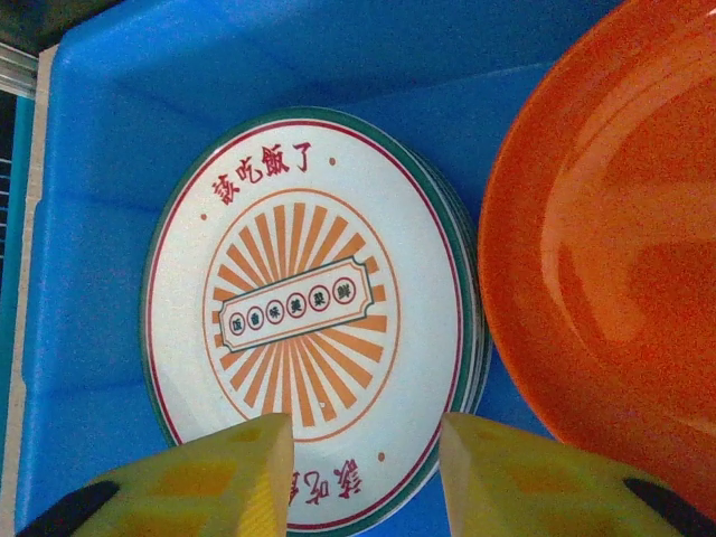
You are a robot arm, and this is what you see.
Depth estimate for the striped plate at <303, 314>, please. (Unit: cm) Leave out the unit. 19.3
Could you check which is nearer to the camera, the orange plate at <604, 247> or the surface at <377, 176>? orange plate at <604, 247>
From where the camera stands, is the surface at <669, 330> or the surface at <282, 262> closer? surface at <669, 330>
What is the Euclidean distance between the surface at <279, 348> and the striped plate at <303, 314> in cm? Leave out the unit. 2.1
the depth at the surface at <279, 348> in cm? Leave out the unit. 20.0
